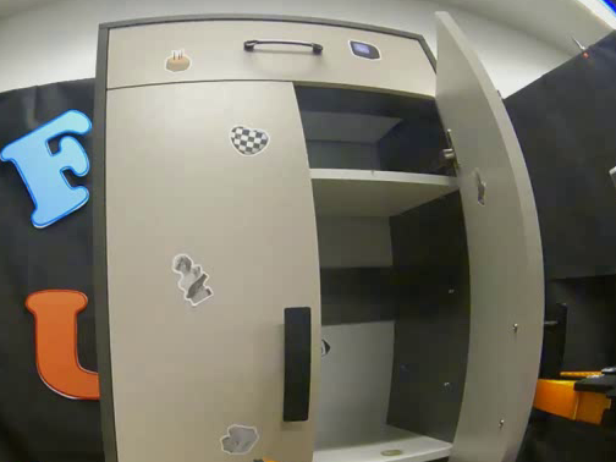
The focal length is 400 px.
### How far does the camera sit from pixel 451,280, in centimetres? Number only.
57.3

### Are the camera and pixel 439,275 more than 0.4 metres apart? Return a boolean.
True

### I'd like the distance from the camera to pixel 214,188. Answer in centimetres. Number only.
44.1

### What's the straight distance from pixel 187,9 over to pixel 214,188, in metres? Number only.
1.575

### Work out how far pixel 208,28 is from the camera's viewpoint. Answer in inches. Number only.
19.6

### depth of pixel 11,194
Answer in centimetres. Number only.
76.8

